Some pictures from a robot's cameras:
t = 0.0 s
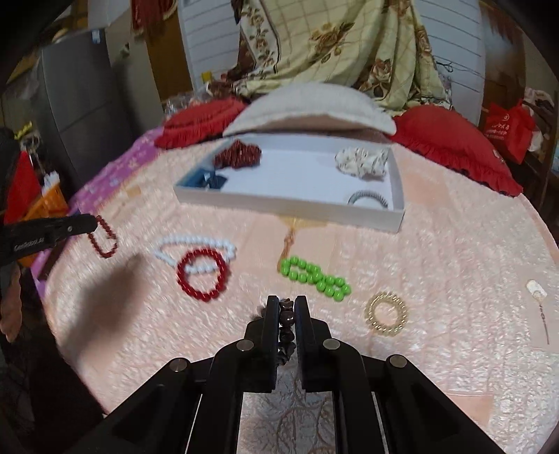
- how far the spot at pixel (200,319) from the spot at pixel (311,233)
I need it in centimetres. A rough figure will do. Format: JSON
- {"estimate_cm": 15}
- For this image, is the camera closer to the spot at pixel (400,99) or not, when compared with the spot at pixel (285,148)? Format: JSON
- {"estimate": false}
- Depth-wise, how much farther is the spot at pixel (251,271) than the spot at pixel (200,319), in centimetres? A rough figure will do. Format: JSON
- {"estimate_cm": 3}
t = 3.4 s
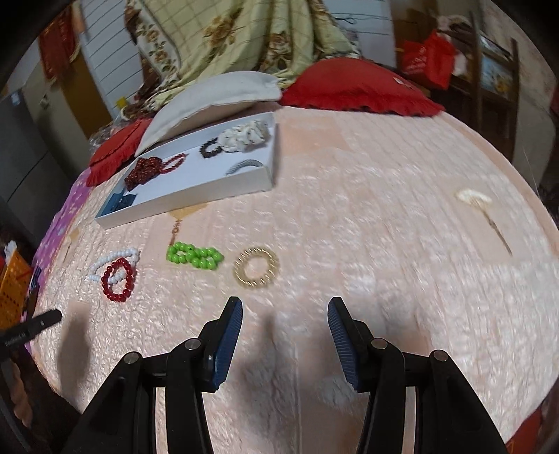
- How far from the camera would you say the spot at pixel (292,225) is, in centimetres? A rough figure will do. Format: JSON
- {"estimate_cm": 21}
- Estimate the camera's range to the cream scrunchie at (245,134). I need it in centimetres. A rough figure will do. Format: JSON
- {"estimate_cm": 29}
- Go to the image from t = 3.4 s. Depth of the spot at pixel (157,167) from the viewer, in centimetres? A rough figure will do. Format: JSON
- {"estimate_cm": 36}
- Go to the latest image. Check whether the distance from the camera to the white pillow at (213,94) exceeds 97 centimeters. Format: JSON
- {"estimate": false}
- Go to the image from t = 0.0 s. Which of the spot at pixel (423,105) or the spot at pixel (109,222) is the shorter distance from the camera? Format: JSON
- {"estimate": "spot at pixel (109,222)"}
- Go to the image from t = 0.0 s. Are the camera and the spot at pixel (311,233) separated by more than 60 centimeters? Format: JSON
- {"estimate": false}
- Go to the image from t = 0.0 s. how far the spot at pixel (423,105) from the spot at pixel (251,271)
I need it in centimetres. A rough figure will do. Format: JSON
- {"estimate_cm": 67}
